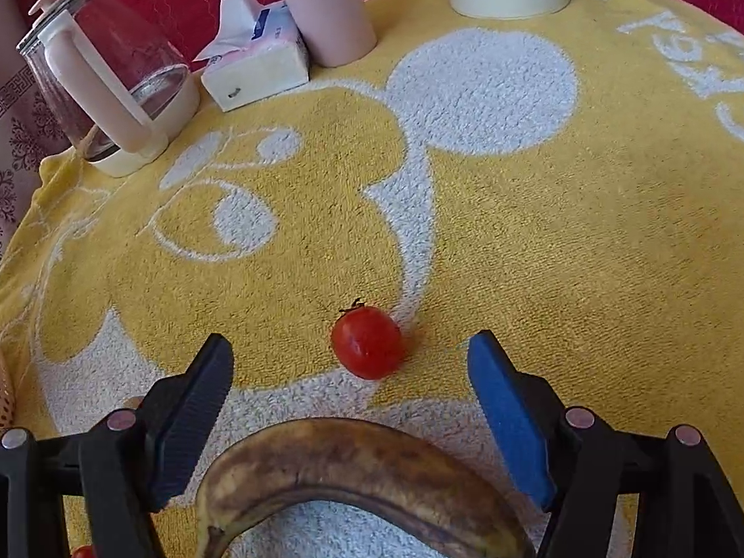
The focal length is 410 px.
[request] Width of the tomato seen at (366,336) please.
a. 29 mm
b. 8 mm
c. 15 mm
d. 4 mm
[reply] a
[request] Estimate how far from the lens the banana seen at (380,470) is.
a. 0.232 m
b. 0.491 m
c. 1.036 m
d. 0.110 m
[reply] d
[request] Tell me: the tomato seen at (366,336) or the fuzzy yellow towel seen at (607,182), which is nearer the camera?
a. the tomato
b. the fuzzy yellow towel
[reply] a
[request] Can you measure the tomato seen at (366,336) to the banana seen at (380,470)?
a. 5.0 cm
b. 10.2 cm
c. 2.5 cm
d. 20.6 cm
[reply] a
